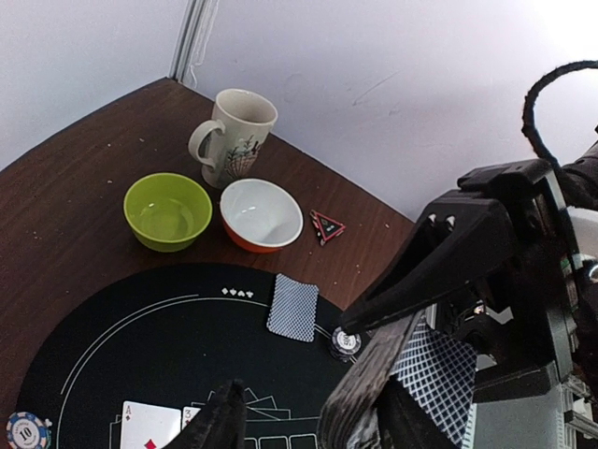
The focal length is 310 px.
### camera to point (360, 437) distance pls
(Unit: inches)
Around 3.1 in

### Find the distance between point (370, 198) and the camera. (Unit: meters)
Around 0.653 m

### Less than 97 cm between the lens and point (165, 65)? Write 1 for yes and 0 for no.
1

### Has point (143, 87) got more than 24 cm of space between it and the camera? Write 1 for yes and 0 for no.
1

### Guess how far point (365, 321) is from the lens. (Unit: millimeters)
Around 121 mm

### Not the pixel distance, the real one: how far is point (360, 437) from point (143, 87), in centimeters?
Around 71.4 cm

